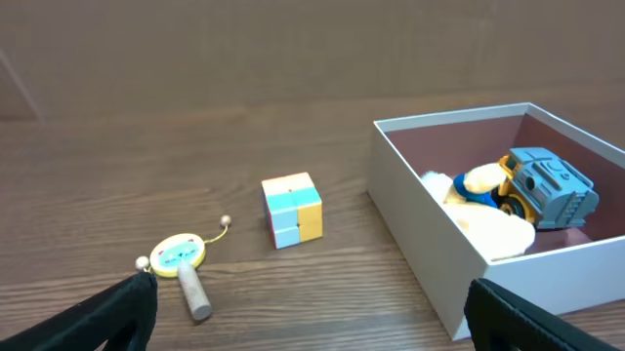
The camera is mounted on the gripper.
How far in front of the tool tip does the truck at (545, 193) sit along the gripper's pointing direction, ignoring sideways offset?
176 mm.

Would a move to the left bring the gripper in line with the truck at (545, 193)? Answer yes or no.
No.

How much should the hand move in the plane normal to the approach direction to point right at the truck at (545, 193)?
Right by 207 mm; down by 66 mm.

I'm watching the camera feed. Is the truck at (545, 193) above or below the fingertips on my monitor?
Above.

